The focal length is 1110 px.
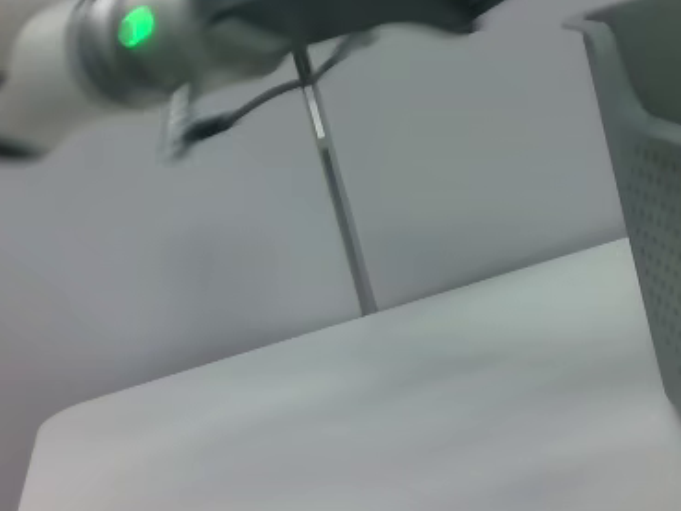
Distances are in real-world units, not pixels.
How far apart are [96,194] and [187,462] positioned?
0.22 meters

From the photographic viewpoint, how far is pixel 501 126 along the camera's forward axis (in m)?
0.80

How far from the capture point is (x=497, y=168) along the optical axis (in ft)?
2.63

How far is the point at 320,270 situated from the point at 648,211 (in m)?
0.37

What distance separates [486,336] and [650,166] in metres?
0.27

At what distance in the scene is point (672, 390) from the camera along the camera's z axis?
52.0 centimetres

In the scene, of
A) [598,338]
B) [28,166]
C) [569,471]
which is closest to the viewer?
[569,471]

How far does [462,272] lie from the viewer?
0.82 m

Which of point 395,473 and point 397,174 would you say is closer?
point 395,473

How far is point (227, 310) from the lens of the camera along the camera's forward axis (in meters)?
0.81

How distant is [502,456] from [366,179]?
292 millimetres

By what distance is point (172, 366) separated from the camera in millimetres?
814

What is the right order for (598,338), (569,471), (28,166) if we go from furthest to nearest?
(28,166), (598,338), (569,471)

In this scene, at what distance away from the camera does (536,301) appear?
74.1cm

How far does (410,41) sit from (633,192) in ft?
1.06

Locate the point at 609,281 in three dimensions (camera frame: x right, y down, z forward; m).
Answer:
(0.178, 0.017, 0.738)

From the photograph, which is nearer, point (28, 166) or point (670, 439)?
point (670, 439)

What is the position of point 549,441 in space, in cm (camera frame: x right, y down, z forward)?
(10.2, 9.1, 55.3)

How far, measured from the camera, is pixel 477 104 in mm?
788

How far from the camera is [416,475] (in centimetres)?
55.7

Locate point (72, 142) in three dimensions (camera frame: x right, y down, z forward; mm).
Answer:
(-182, -77, 764)

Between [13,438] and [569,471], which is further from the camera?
[13,438]

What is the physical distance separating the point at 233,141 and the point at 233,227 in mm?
63
